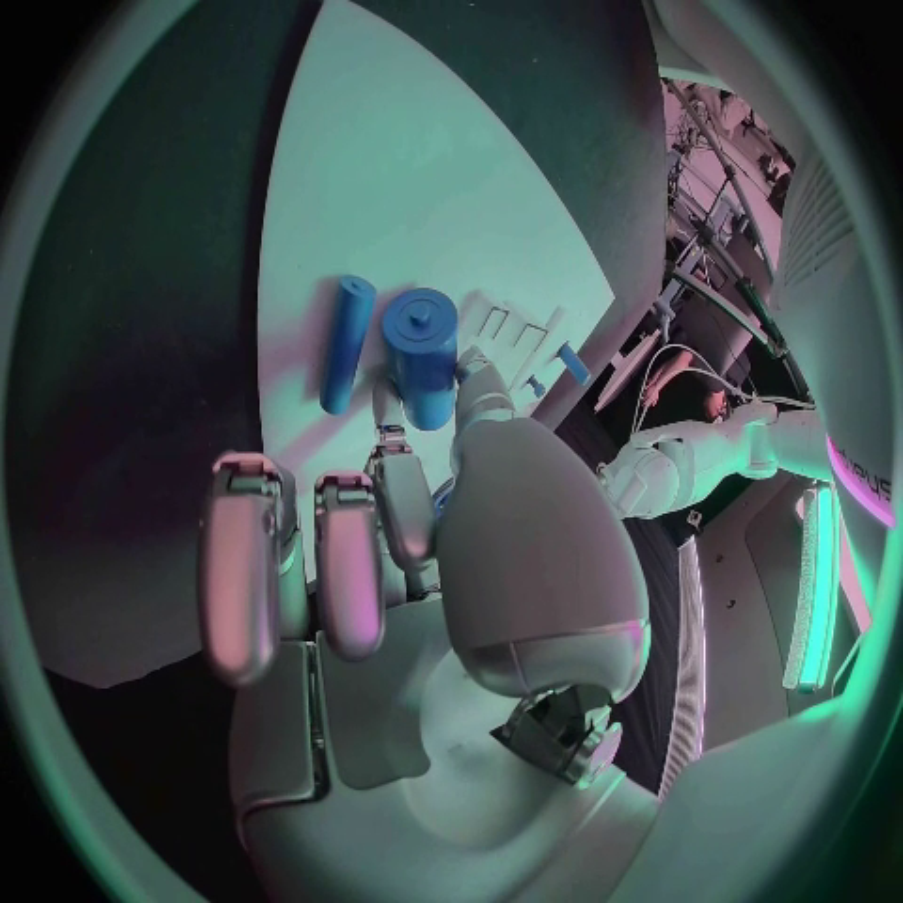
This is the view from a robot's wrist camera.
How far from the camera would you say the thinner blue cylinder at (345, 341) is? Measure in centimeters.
About 9.1 centimeters from the camera.
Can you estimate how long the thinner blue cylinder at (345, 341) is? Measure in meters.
It's about 0.051 meters long.
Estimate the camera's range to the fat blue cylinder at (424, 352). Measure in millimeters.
Around 102 millimeters.
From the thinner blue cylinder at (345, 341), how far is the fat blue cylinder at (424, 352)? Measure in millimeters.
Best guess: 32 millimeters.
